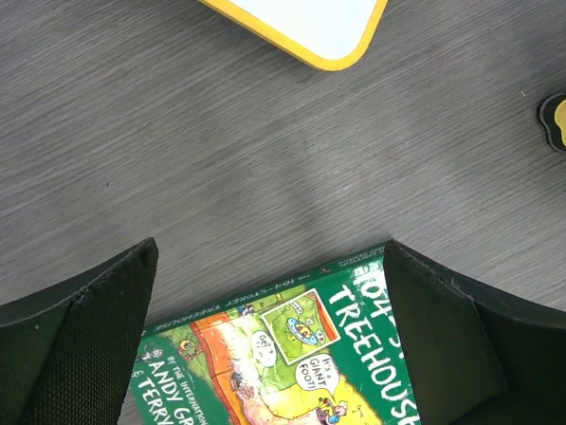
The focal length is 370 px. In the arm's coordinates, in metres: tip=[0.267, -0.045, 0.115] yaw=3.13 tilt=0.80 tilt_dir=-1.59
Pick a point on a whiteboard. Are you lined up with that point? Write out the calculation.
Whiteboard: at (320, 8)
Where the gripper would land, going straight down: (274, 215)
Offset right in the picture ≈ 0.024 m
Offset up in the picture ≈ 0.113 m
Picture right, in the arm's axes = (cos(yaw), sin(yaw)) = (cos(3.13), sin(3.13)) = (-1.000, 0.012)
Picture up, in the arm's axes = (-sin(yaw), cos(yaw)) = (-0.012, -1.000)
Move = offset right · picture right + offset up · picture up = 0.024 · (-1.000, 0.012) + 0.113 · (-0.012, -1.000) = (-0.025, -0.113) m
New position = tip + move = (0.267, -0.045) + (-0.025, -0.113) = (0.242, -0.158) m
Length of the move = √((-0.025)² + (-0.113)²) = 0.116 m
Lined up (within 0.02 m)? 0.116 ≥ 0.02, so no
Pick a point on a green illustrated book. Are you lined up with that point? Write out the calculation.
Green illustrated book: at (301, 349)
Where the gripper would land, going straight down: (274, 215)
Offset right in the picture ≈ 0.017 m
Offset up in the picture ≈ -0.084 m
Picture right, in the arm's axes = (cos(yaw), sin(yaw)) = (cos(3.13), sin(3.13)) = (-1.000, 0.012)
Picture up, in the arm's axes = (-sin(yaw), cos(yaw)) = (-0.012, -1.000)
Move = offset right · picture right + offset up · picture up = 0.017 · (-1.000, 0.012) + (-0.084) · (-0.012, -1.000) = (-0.016, 0.084) m
New position = tip + move = (0.267, -0.045) + (-0.016, 0.084) = (0.251, 0.039) m
Length of the move = √((-0.016)² + 0.084²) = 0.086 m
Lined up (within 0.02 m)? 0.086 ≥ 0.02, so no
